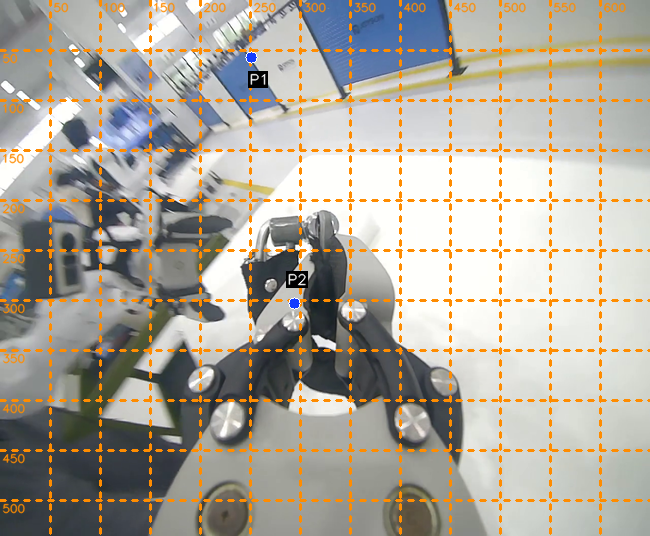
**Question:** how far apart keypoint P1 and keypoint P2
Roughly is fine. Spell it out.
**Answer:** four thousand two hundred seventy-three millimetres

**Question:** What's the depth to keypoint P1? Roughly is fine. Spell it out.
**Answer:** three thousand two hundred one millimetres

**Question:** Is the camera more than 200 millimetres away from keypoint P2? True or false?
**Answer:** false

